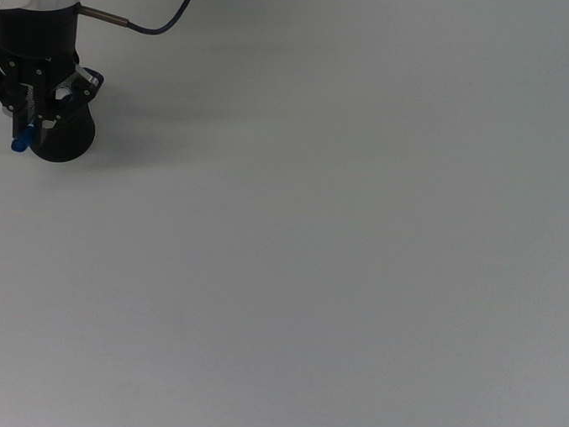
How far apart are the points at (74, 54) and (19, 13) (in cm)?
7.6
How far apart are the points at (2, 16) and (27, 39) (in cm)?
2.7
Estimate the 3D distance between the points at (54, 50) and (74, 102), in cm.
6.6
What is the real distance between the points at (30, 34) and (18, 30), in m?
0.011
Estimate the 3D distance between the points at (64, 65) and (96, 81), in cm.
3.6
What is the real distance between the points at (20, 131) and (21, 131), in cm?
0.1
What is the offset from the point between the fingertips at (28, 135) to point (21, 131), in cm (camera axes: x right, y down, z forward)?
-0.6, -0.4, -0.8
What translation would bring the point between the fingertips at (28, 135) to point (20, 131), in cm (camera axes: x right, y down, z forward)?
-0.7, -0.4, -0.8
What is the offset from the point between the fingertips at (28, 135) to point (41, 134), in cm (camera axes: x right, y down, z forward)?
1.6, -0.1, -1.5
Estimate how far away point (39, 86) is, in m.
0.689
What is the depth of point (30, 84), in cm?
69.8
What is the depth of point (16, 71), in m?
0.681
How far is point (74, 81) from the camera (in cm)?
69.2
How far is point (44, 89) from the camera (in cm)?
69.0
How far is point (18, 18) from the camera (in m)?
0.618
